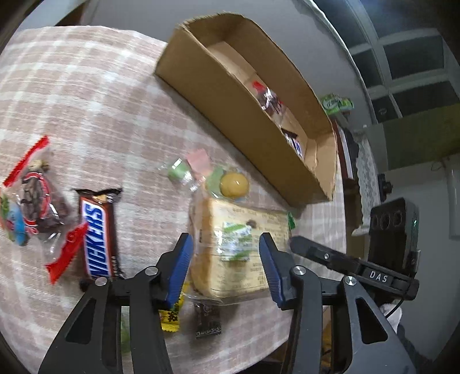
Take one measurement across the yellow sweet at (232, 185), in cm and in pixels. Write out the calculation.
True size ≈ 2.8 cm
Edges: (220, 185), (249, 185)
Apparent size = 249 − 220 = 29 px
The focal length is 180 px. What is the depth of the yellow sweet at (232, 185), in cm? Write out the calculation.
Distance from the camera = focal length × true size ÷ apparent size = 180 × 2.8 ÷ 29 = 17.4 cm
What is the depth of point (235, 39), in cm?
20.2
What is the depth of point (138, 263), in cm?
11.4
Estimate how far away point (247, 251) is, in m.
0.141
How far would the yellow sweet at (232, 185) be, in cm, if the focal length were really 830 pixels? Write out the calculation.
Distance from the camera = focal length × true size ÷ apparent size = 830 × 2.8 ÷ 29 = 80.1 cm
